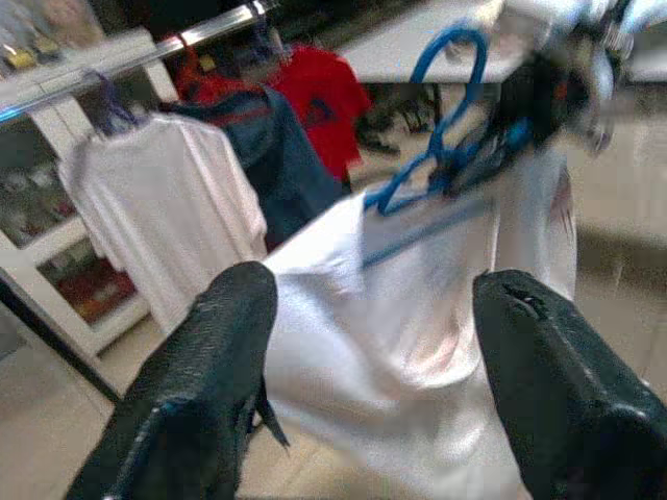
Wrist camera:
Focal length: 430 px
Is the spot at (63, 71) further back in the scene than the spot at (197, 219)? (Y/N) Y.
How much distance lies between the spot at (514, 245) and the spot at (247, 123), point to point? 0.65 meters.
what's the real distance the spot at (225, 370) to the spot at (63, 71) 1.41 meters.
does the spot at (247, 123) sit closer to the lens than the spot at (225, 370) does
(Y/N) N.
How far is it from the spot at (198, 88) over to the spot at (197, 219)? 0.26 meters.
